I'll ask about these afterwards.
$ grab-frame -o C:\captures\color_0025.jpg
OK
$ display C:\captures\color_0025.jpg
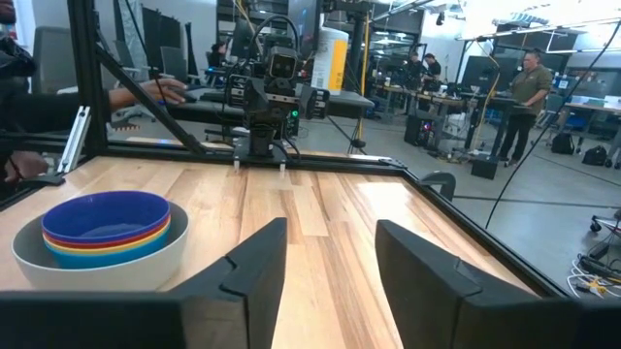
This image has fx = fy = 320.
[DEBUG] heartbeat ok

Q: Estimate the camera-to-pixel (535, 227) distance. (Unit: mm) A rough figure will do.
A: 2743mm
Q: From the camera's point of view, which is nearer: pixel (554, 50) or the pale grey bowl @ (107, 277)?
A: The pale grey bowl @ (107, 277)
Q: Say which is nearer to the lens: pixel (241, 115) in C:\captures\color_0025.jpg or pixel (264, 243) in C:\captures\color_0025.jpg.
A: Pixel (264, 243) in C:\captures\color_0025.jpg
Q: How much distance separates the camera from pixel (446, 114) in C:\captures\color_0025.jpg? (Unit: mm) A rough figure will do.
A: 4506mm
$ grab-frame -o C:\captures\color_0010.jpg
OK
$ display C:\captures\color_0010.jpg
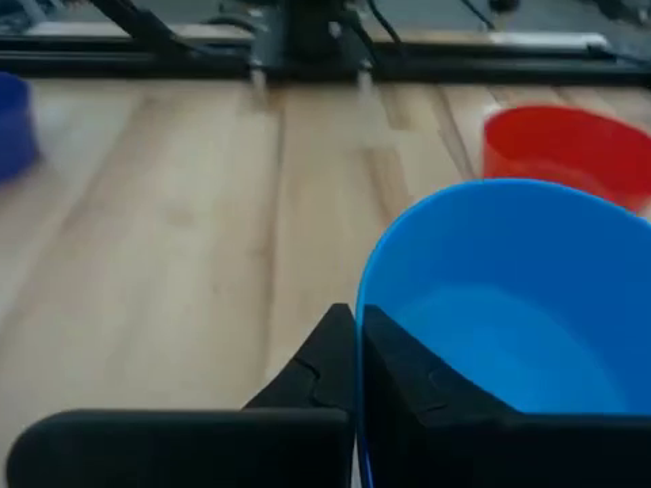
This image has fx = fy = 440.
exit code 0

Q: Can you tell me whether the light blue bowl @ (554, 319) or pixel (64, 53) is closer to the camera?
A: The light blue bowl @ (554, 319)
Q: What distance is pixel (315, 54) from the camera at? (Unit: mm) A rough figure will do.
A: 442mm
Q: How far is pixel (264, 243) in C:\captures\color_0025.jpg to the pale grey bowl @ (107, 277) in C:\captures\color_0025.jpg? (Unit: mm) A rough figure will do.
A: 267mm
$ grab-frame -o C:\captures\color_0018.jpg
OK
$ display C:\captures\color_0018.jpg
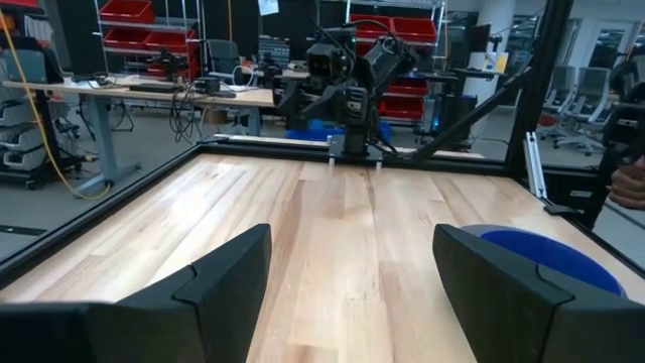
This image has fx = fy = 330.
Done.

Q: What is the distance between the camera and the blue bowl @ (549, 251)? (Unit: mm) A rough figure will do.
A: 352mm
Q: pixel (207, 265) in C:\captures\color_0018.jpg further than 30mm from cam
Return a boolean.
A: True
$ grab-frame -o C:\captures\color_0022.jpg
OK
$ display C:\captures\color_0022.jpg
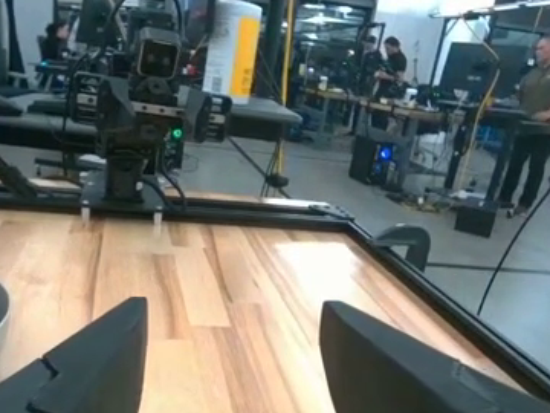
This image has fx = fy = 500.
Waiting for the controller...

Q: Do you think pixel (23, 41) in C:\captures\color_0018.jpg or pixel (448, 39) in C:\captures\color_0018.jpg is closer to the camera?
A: Pixel (23, 41) in C:\captures\color_0018.jpg
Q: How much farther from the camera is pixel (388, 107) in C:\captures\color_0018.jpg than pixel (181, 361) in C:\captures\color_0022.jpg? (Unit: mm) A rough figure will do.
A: 4528mm
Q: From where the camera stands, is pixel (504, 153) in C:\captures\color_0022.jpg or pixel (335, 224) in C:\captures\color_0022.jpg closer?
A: Pixel (335, 224) in C:\captures\color_0022.jpg
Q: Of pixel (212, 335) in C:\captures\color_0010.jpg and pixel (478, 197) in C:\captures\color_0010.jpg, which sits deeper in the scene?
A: Pixel (212, 335) in C:\captures\color_0010.jpg
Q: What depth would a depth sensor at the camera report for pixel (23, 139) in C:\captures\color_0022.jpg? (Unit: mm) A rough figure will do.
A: 1065mm
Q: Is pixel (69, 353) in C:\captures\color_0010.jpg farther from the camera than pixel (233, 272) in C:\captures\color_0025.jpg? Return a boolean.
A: True
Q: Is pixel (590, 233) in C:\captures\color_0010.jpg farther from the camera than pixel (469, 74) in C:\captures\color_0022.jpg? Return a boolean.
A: False
